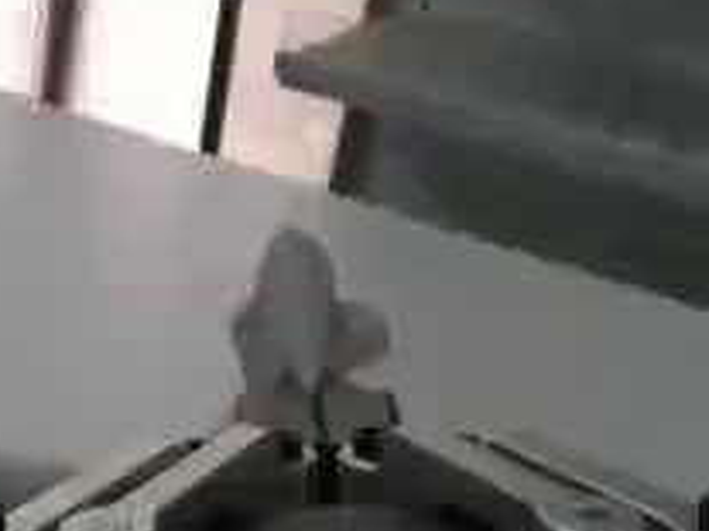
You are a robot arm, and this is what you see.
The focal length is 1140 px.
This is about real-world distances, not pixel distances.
1. Compute the norm of the vector from the spot at pixel (676,53) to the spot at pixel (560,388). No need to be exact.
104 centimetres
2. Determine the distance from the spot at pixel (690,265) to the spot at pixel (542,169). No need to be exact.
22 centimetres
3. Tell me the distance between the spot at pixel (97,77) and the spot at pixel (39,73). No need to be exact.
13 centimetres
4. Find out if the spot at pixel (440,388) is farther than 30 centimetres from the camera
yes
